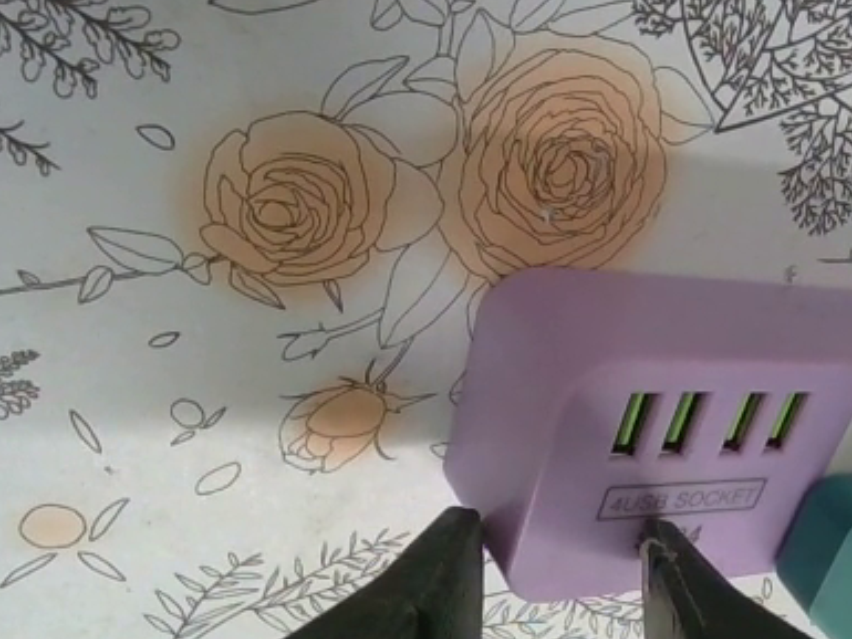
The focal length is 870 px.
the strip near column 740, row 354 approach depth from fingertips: 1.5 centimeters
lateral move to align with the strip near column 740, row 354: right: 2.8 centimeters
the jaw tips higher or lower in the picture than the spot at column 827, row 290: lower
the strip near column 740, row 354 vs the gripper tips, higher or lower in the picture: higher
